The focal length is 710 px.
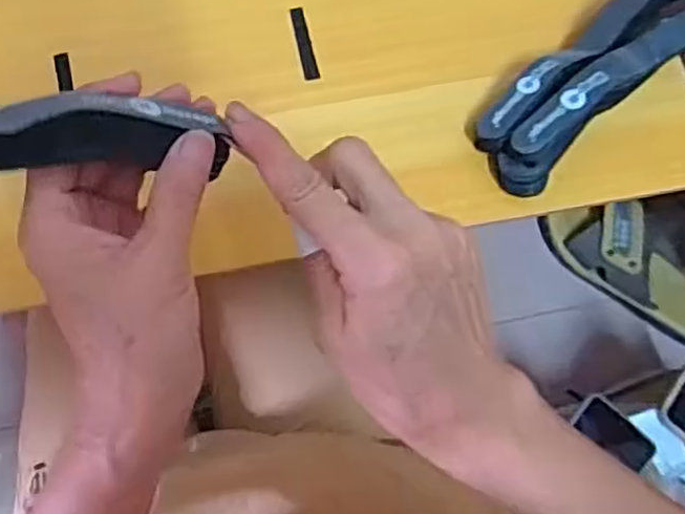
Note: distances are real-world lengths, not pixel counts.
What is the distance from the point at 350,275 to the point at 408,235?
0.03 metres

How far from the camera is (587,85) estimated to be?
1.493 ft

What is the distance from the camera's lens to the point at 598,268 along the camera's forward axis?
101.5 centimetres

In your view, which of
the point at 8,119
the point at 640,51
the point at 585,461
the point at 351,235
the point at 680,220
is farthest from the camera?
the point at 680,220

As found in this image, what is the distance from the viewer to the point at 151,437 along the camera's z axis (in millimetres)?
250

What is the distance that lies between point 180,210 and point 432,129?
0.32m

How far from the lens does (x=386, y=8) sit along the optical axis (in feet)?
1.76

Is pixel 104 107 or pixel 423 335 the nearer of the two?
pixel 104 107

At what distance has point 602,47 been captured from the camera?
49.2 centimetres

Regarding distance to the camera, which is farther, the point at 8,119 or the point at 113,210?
the point at 113,210

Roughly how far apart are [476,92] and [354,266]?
0.990 feet

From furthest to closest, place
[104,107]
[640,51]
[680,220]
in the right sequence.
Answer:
[680,220]
[640,51]
[104,107]

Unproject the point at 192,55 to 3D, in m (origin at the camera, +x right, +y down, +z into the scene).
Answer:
(-0.114, -0.154, 0.519)

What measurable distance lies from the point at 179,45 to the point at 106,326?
1.096 feet

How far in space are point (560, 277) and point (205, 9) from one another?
2.203ft

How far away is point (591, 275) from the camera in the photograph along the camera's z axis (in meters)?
1.02

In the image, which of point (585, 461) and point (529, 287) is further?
point (529, 287)

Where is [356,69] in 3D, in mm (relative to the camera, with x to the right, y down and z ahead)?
(9, -143, 540)

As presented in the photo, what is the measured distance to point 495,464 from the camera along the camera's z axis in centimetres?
29.7

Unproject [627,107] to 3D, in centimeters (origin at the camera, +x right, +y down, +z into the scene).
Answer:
(19.1, -10.8, 53.6)

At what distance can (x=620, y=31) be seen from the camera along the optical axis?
49.4cm

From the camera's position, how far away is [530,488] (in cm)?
30.4

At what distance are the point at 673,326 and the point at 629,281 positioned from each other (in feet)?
0.26
